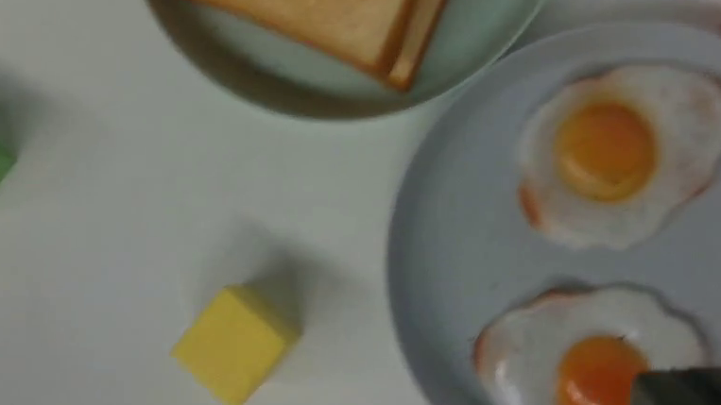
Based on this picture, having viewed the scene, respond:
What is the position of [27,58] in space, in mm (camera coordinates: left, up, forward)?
(150, 65, 388)

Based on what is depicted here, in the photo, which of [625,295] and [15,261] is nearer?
[625,295]

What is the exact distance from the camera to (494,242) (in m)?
0.359

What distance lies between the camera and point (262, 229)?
1.220 ft

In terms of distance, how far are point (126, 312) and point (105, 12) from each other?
0.441 ft

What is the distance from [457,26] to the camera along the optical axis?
0.368 m

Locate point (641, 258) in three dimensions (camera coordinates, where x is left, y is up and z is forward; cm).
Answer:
(-11.5, -2.3, 35.4)

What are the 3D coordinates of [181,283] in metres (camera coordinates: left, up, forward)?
(0.078, -0.036, 0.373)

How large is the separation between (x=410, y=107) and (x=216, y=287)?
0.115 meters

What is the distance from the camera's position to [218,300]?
33.5 cm

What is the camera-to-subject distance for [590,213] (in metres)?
0.351

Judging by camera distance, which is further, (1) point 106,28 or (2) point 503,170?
(1) point 106,28

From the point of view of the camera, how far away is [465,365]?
1.172 ft

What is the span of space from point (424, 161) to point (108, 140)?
0.466 ft

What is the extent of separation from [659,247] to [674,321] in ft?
0.100

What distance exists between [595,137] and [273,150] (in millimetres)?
135

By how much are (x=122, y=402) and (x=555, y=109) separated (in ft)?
0.733

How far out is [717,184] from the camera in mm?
352

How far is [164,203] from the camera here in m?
0.377

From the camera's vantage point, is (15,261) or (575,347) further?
(15,261)

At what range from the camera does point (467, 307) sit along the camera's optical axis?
0.359 m
